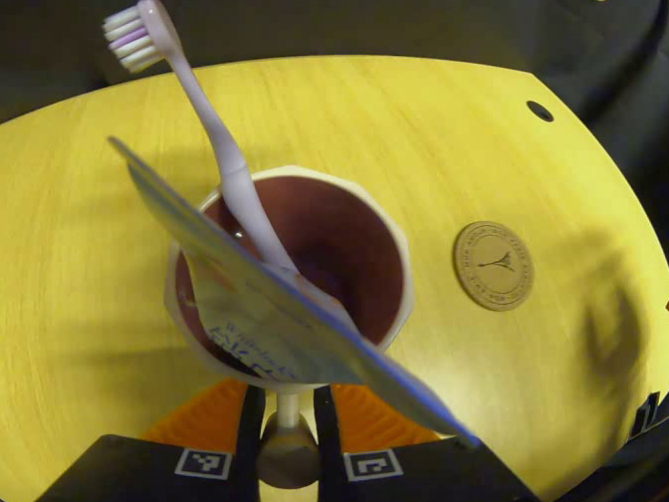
Going by depth from the camera, is the spot at pixel [369, 137] the nearer one relative to the spot at pixel [139, 320]? Reply YES or NO. -> NO.
Roughly how far is the spot at pixel [369, 137] from the spot at pixel [157, 406] in the actual scene? -> 12.8 inches.
Is the spot at pixel [523, 149] more distant from the camera than 20 inches? Reply YES or NO. -> NO.
Report the depth value at the spot at pixel [157, 406]. -> 6.7 inches.
Depth of the spot at pixel [544, 146] from the viewer? -> 14.6 inches.
what depth is the spot at pixel [144, 119] at -> 10.5 inches.
Report the point-to-point distance between the spot at pixel [523, 149] and the spot at pixel [144, 119]. -> 18.3 inches.
How far does the camera sit from the spot at pixel [253, 131]? -> 11.1 inches.
